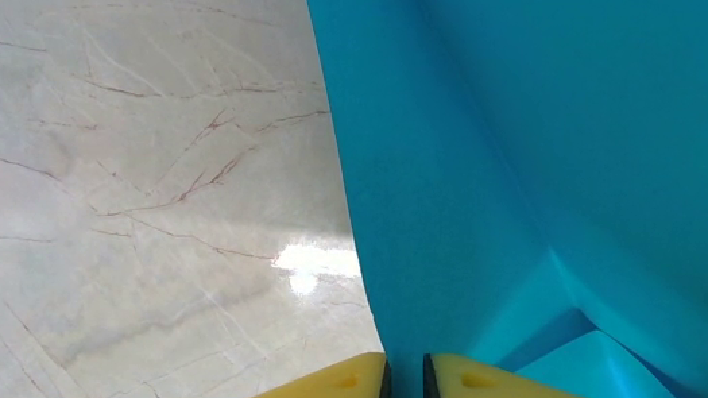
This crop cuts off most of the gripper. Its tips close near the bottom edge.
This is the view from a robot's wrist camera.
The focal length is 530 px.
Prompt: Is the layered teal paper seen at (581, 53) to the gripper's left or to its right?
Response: Right

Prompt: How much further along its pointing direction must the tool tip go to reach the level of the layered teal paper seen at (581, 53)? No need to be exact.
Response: 3 centimeters

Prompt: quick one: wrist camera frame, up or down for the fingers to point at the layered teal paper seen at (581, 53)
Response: Up

